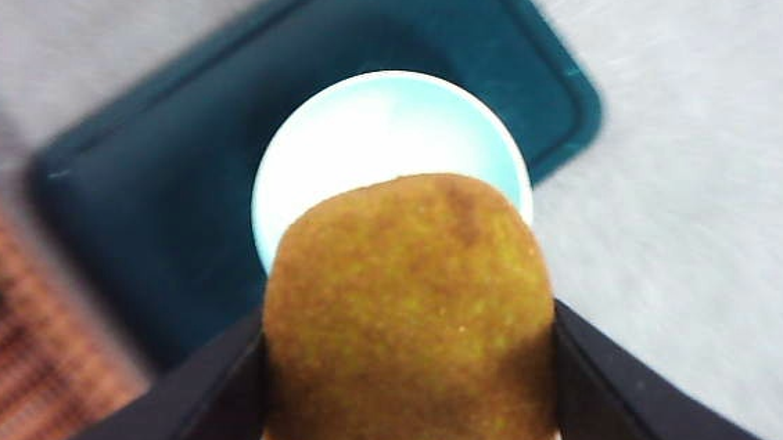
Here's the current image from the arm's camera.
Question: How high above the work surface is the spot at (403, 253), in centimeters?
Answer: 23.5 cm

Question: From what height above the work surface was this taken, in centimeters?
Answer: 33.6 cm

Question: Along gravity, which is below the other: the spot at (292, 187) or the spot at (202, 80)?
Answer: The spot at (202, 80)

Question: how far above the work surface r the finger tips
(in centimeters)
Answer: 21.2 cm

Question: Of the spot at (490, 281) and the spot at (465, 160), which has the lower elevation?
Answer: The spot at (465, 160)

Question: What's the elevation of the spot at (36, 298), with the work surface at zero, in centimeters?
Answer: 6.6 cm

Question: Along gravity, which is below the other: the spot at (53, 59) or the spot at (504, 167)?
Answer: The spot at (53, 59)

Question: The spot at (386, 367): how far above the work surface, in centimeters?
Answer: 24.0 cm

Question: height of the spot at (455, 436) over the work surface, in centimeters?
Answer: 24.0 cm

